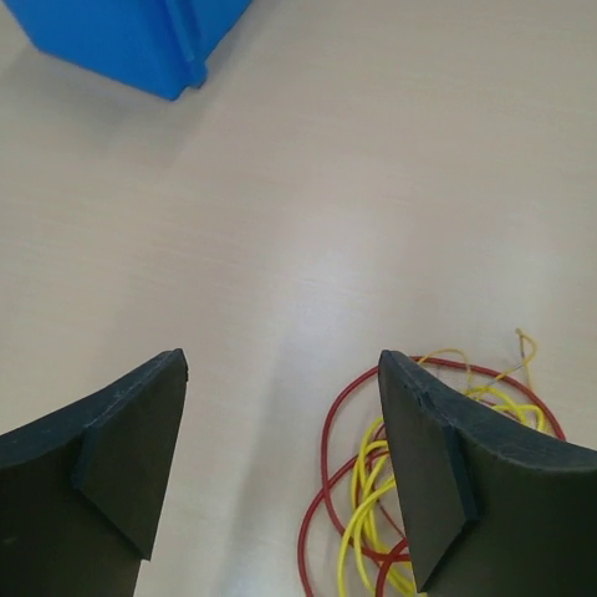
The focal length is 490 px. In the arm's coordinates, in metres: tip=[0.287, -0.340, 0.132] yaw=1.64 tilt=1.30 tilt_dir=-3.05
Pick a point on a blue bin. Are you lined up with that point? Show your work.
Blue bin: pixel (152, 46)
Going straight down, the gripper lands at: (309, 425)
Gap right in the image: about -0.089 m
Gap up in the image: about 0.221 m
Image right, in the arm's axes = (cos(yaw), sin(yaw)) = (cos(1.64), sin(1.64)) = (-0.069, 0.998)
Image up, in the arm's axes = (-sin(yaw), cos(yaw)) = (-0.998, -0.069)
Move = gap right * image right + gap up * image up = -0.089 * (-0.069, 0.998) + 0.221 * (-0.998, -0.069) = (-0.214, -0.104) m
New position = tip + move = (0.287, -0.340) + (-0.214, -0.104) = (0.073, -0.444) m
Distance to move = sqrt((-0.214)^2 + (-0.104)^2) = 0.238 m
Lined up (within 0.02 m)? 0.238 >= 0.02, so no
